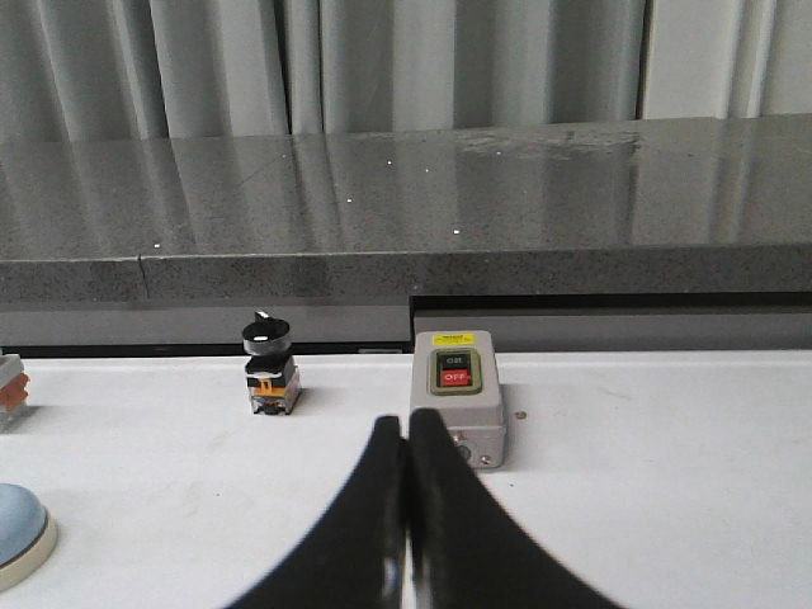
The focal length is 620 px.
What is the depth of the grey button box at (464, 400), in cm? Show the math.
Actual size ≈ 5.7 cm
Edges: (410, 400), (503, 400)
Size in the image = 503 - 410 = 93 px
Depth = focal length * actual size / size in the image = 620 * 5.7 / 93 = 38.0 cm
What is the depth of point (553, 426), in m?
0.433
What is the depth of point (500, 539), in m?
0.072
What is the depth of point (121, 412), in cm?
47.9
